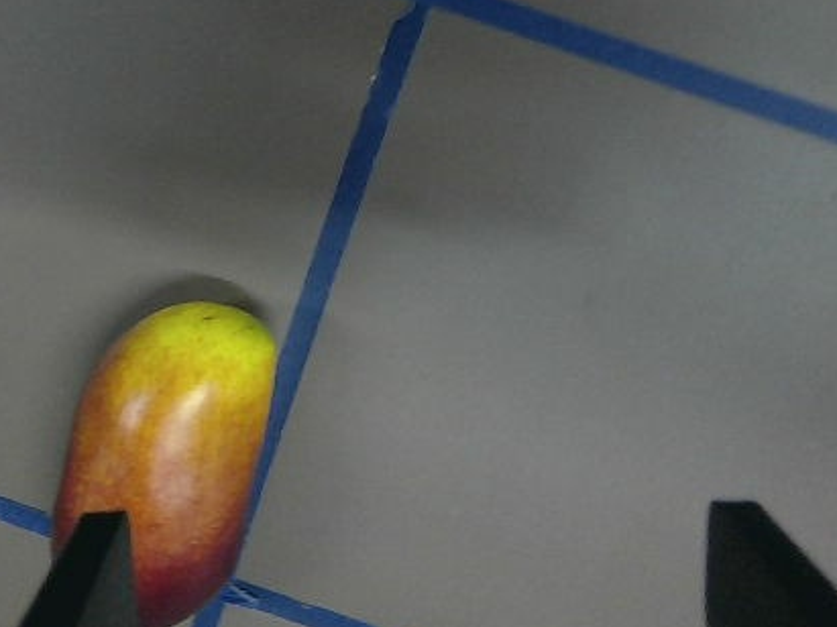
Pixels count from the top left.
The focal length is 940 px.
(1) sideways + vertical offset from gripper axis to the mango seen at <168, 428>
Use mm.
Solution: left 66 mm, down 30 mm
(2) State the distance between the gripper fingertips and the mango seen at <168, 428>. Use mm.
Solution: approximately 146 mm
